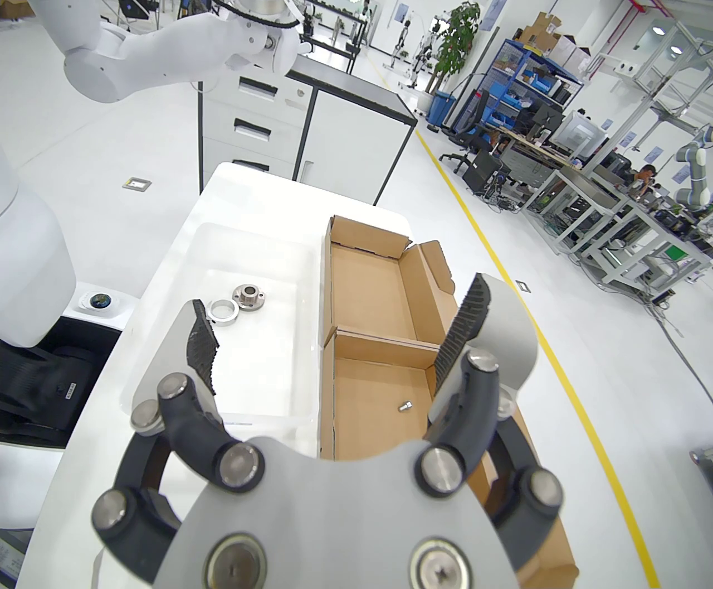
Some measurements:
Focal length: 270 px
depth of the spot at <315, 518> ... 0.05 meters.
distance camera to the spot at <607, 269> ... 3.11 meters.
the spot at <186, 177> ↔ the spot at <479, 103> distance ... 4.21 meters.
